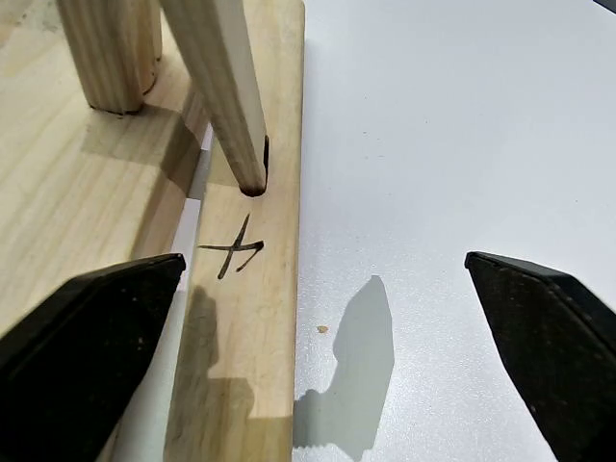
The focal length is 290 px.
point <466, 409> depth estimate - 12.5 cm
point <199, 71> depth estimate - 6.6 cm
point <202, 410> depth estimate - 8.8 cm
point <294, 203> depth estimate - 13.1 cm
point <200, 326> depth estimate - 9.7 cm
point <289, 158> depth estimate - 13.1 cm
